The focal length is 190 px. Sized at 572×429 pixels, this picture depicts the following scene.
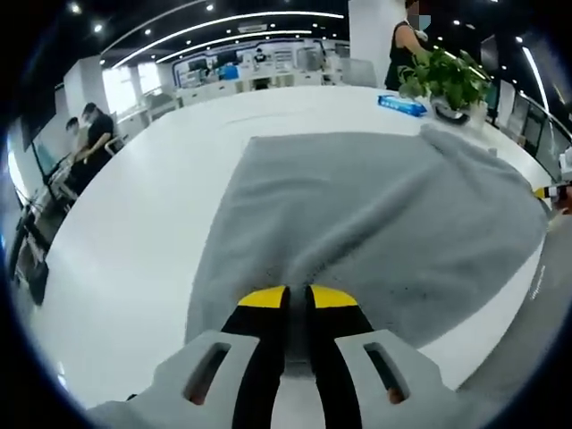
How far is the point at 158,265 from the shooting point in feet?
0.47

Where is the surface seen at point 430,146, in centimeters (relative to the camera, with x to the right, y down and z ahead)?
(24.9, -11.3, 26.5)

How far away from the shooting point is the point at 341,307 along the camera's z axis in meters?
0.08

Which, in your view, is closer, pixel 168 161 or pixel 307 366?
pixel 307 366

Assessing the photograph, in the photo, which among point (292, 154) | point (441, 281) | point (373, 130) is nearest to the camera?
point (441, 281)

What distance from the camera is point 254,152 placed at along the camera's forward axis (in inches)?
10.39

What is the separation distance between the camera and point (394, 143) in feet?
0.88

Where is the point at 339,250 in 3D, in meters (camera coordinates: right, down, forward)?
(0.035, 0.032, 0.137)

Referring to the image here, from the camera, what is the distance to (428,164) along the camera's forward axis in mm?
217

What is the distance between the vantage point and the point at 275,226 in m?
0.16

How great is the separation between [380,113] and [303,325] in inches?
22.84

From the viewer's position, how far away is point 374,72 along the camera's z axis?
179.9 cm

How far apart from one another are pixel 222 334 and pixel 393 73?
5.832 feet

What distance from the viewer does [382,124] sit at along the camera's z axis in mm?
390

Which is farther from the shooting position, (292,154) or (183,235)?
(292,154)

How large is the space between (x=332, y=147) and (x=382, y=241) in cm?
16.1

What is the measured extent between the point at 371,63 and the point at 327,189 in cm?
259.8

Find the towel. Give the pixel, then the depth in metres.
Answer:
(376, 214), 0.158 metres
